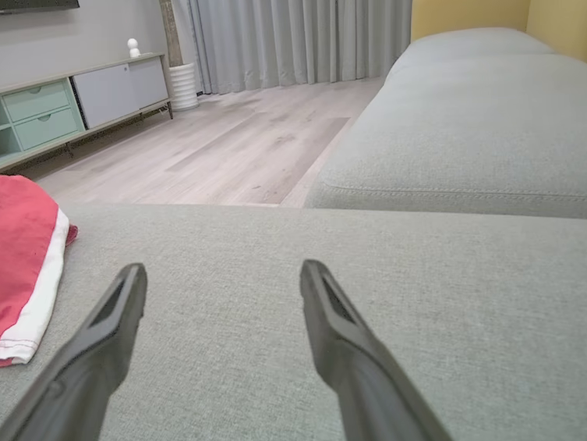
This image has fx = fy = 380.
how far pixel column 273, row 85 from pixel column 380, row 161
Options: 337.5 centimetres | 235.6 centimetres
337.5 centimetres
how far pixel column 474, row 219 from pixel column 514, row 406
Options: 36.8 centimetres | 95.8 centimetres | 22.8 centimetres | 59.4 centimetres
22.8 centimetres
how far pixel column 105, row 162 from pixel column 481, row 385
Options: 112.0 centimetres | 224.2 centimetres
224.2 centimetres
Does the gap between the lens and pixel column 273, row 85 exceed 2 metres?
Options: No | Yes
Yes
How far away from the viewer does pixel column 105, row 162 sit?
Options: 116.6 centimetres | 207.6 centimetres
207.6 centimetres
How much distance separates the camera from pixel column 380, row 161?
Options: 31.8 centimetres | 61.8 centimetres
61.8 centimetres
